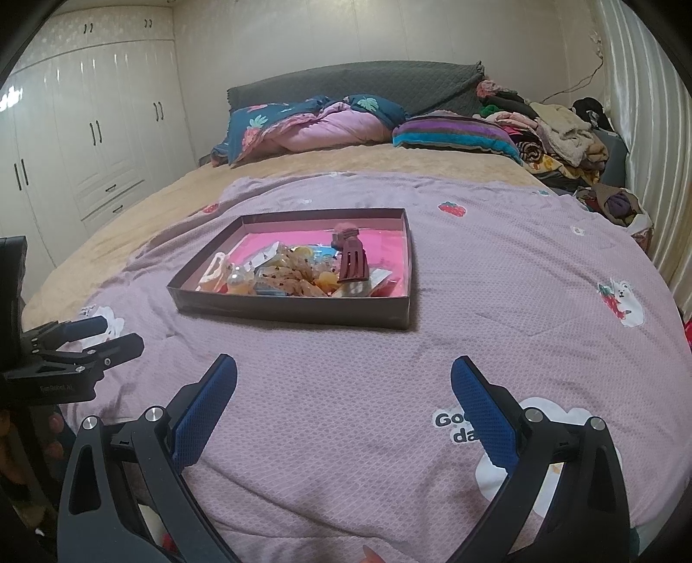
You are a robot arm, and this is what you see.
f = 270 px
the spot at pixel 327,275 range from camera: 30 centimeters
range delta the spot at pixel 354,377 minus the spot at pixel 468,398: 13 centimeters
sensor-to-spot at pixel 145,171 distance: 183 centimeters
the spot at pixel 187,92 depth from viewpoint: 191 centimeters
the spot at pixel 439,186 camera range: 59 centimeters
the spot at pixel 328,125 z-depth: 120 centimeters
